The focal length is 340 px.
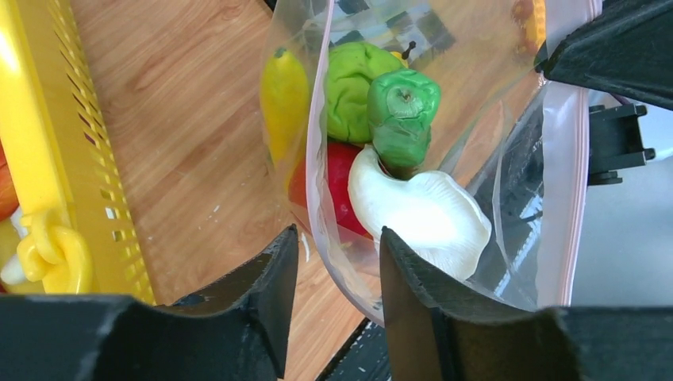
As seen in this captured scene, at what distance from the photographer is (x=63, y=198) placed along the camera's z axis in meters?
0.134

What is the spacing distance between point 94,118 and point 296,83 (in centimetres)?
22.3

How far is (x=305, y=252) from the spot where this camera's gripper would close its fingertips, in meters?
0.255

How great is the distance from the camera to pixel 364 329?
0.410m

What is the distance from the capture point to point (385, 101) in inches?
6.64

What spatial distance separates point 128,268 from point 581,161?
304 millimetres

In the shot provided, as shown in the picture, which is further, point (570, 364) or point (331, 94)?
point (331, 94)

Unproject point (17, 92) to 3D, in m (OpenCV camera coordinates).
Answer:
(-0.126, -0.039, 0.131)

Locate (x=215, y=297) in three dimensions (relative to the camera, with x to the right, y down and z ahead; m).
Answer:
(-0.028, 0.023, 0.075)

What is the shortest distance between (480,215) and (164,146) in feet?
1.047

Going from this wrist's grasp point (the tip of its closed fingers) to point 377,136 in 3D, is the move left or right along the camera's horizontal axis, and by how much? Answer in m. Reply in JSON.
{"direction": "right", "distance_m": 0.020}

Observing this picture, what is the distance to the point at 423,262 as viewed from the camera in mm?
104

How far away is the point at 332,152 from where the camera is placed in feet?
0.721

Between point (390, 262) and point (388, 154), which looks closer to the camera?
point (390, 262)

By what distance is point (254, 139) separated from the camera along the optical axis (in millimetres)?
388

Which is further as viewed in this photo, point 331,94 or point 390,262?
point 331,94

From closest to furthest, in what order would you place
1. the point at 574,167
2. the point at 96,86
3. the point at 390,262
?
the point at 390,262, the point at 574,167, the point at 96,86

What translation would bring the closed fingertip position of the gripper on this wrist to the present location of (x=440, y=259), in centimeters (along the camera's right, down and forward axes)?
(5.6, 2.0, 4.5)

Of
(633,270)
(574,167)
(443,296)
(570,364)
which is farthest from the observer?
(633,270)

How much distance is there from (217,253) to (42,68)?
22.3 centimetres

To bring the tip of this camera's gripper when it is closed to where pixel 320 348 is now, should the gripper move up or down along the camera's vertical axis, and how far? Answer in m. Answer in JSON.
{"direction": "down", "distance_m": 0.160}

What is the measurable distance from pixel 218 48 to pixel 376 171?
28.7cm

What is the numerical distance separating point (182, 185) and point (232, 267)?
102mm

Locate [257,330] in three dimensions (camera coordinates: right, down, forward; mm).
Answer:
(-17, 28, 70)

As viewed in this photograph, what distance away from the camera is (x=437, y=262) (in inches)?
7.62

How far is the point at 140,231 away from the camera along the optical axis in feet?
1.136

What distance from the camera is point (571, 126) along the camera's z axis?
138 mm
